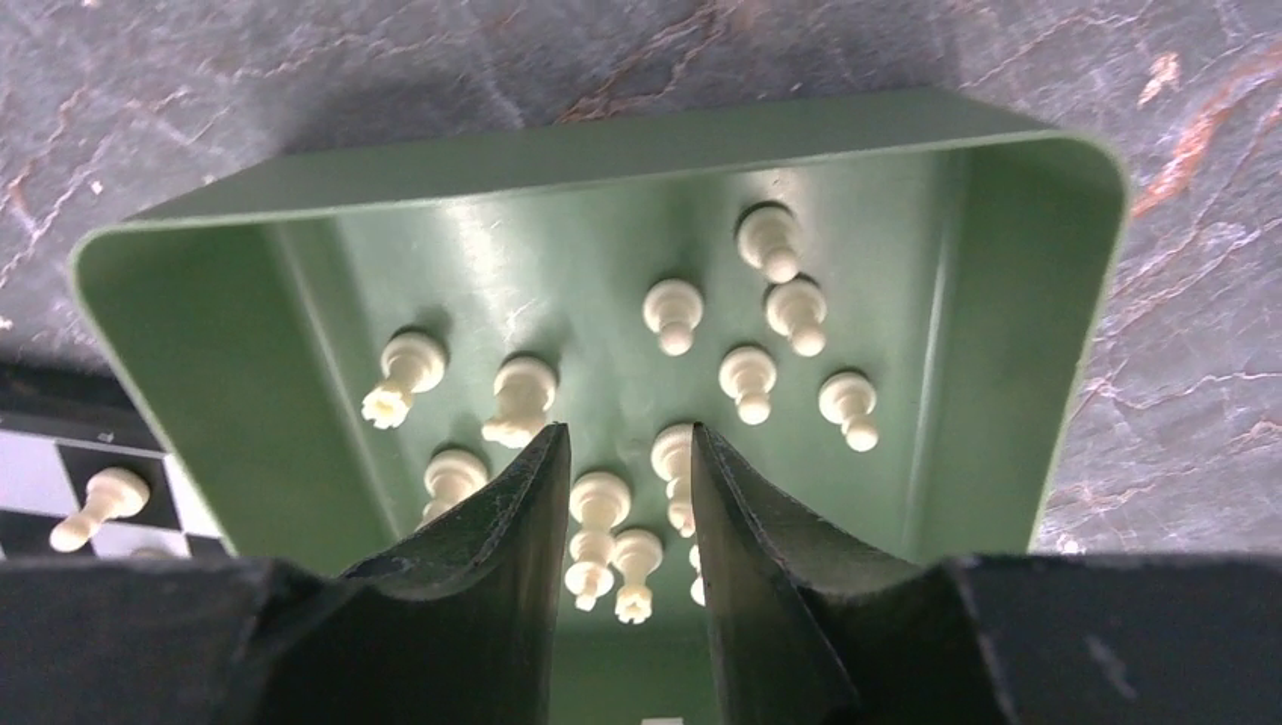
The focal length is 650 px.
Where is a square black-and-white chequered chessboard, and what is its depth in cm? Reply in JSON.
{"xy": [46, 464], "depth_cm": 19.5}
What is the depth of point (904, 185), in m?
0.159
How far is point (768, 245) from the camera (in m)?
0.154
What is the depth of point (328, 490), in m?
0.188
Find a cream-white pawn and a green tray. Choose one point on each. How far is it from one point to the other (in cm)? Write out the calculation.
Cream-white pawn: pixel (118, 491), depth ≈ 19.2 cm
Green tray: pixel (496, 240), depth ≈ 17.0 cm
Difference in the image plane ≈ 13.7 cm
Depth difference = 19.2 - 17.0 = 2.2 cm
Straight-line distance = √(difference in the image plane² + depth difference²) = √(13.7² + 2.2²) = 13.9 cm
